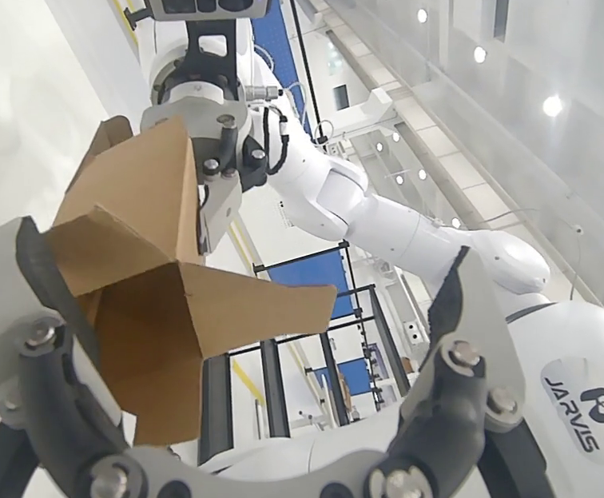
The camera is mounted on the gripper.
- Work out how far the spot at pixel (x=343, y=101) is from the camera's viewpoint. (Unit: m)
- about 6.522 metres
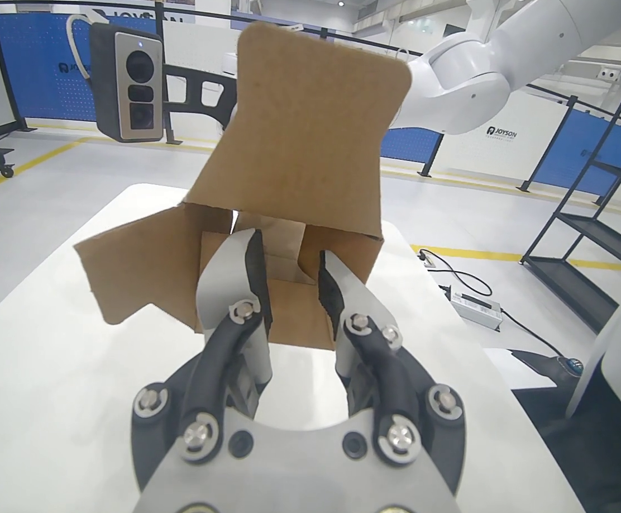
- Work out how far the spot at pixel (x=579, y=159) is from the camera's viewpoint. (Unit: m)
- about 3.139 metres
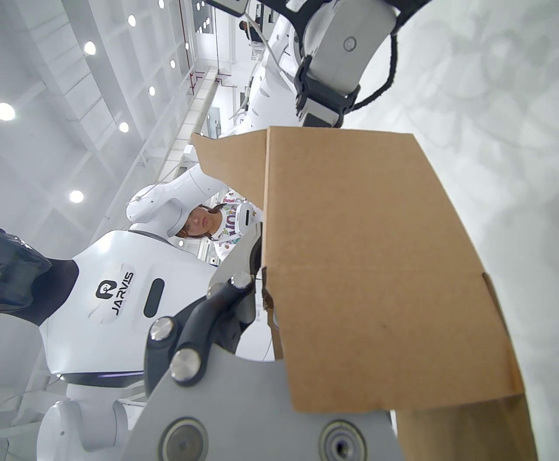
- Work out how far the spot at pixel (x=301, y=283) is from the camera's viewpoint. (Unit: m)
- about 0.064 metres
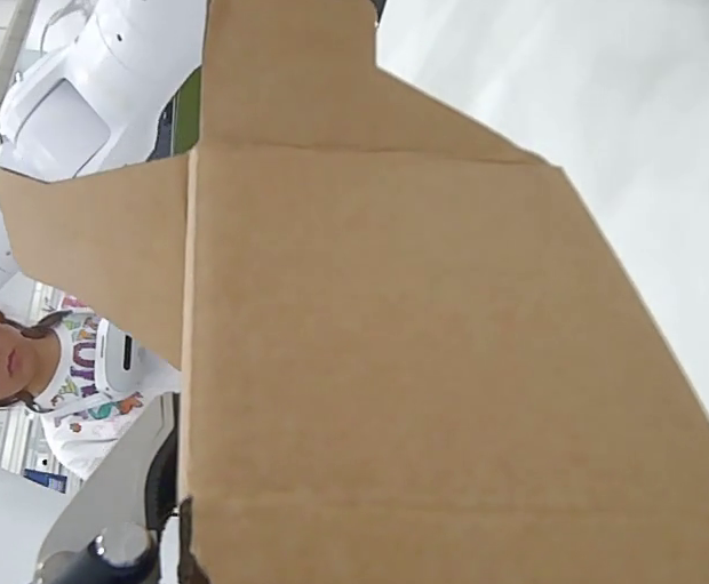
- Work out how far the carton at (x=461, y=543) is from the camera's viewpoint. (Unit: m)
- about 0.067 metres
